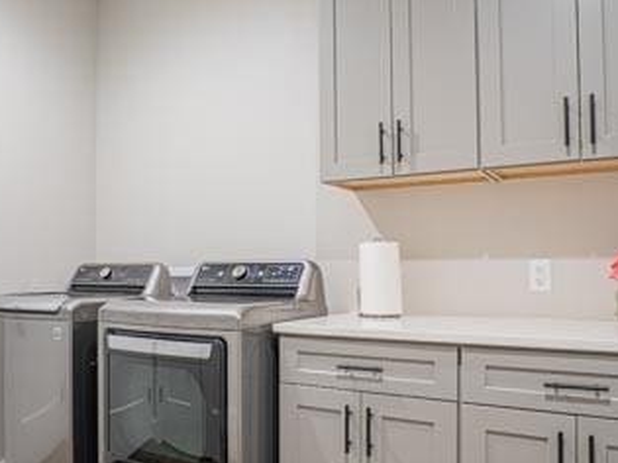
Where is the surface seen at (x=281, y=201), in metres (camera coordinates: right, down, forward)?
(-0.14, -0.14, 2.89)

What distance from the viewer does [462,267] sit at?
2.49m

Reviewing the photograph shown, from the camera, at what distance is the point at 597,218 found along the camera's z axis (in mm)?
2274

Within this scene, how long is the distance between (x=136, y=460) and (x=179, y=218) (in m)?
1.34

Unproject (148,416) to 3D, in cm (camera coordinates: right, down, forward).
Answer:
(-61, 70, 220)

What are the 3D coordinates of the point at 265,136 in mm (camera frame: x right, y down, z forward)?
(-218, -457, 2953)

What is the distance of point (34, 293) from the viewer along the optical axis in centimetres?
303

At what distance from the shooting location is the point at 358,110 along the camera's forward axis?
2.37m

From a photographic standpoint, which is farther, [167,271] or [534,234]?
[167,271]

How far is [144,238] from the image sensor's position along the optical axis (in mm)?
3291

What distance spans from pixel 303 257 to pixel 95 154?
1.53 meters

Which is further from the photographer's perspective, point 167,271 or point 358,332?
point 167,271

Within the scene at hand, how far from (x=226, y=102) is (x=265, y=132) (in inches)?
11.7

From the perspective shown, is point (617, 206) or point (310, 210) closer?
point (617, 206)

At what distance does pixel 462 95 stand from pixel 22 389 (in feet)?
6.98

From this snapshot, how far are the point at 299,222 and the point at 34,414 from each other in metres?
1.44

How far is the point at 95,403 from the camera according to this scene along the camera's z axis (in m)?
2.49

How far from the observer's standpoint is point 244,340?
2.04 m

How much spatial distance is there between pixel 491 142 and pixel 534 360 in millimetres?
764

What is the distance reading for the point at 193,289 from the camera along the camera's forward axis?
2.73 meters

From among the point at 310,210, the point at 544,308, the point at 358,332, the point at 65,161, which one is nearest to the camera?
the point at 358,332

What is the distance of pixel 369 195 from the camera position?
8.79 feet

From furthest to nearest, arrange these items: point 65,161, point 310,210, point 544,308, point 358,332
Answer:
point 65,161, point 310,210, point 544,308, point 358,332
